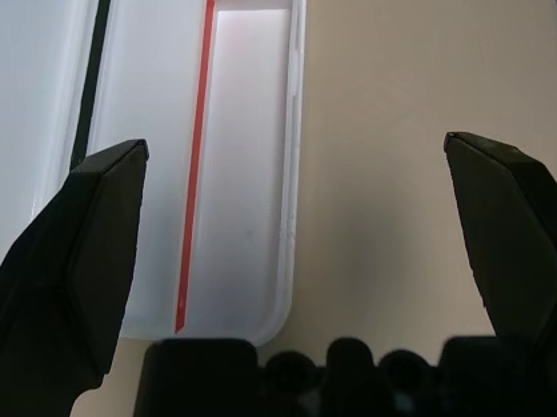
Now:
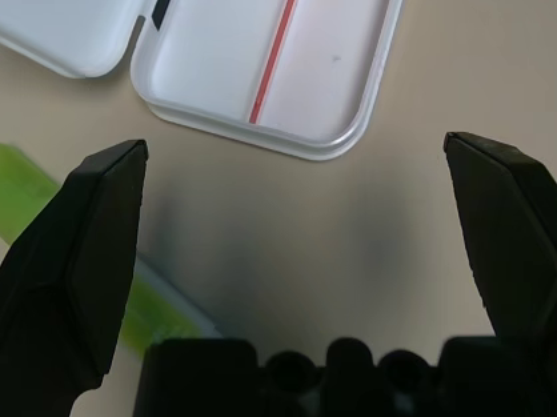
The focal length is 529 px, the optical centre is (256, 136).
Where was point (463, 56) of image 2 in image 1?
[368, 206]
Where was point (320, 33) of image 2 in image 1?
[228, 214]
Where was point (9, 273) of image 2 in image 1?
on the gripper
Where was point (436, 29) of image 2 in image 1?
[338, 183]
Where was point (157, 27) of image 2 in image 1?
hidden
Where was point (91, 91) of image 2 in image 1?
hidden
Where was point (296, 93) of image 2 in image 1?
[217, 283]
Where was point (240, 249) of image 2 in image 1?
out of view
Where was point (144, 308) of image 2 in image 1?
out of view
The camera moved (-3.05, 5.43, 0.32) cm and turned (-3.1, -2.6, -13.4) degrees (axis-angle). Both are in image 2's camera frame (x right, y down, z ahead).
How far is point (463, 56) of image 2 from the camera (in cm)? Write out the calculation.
Match in image 1: (368, 206)
Lens distortion: small
Corrected for the turn = (368, 206) rotated by (3.1, 2.6, 13.4) degrees = (376, 205)
Parallax in y = 205 - 56 = 149 px
Pixels from centre = 205 - 136 = 69 px
Depth = (focal length × move down - pixels from centre × move ahead) / parallax = (529 × 5.43 - 69 × 0.32) / 149 = (2872.47 - 22.08) / 149 = 2850.39 / 149 = 19.1 cm
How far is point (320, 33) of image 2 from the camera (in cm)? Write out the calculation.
Match in image 1: (228, 214)
Lens distortion: small
Corrected for the turn = (228, 214) rotated by (3.1, 2.6, 13.4) degrees = (238, 179)
Parallax in y = 179 - 33 = 146 px
Pixels from centre = 179 - 136 = 43 px
Depth = (focal length × move down - pixels from centre × move ahead) / parallax = (529 × 5.43 - 43 × 0.32) / 146 = (2872.47 - 13.76) / 146 = 2858.71 / 146 = 19.6 cm
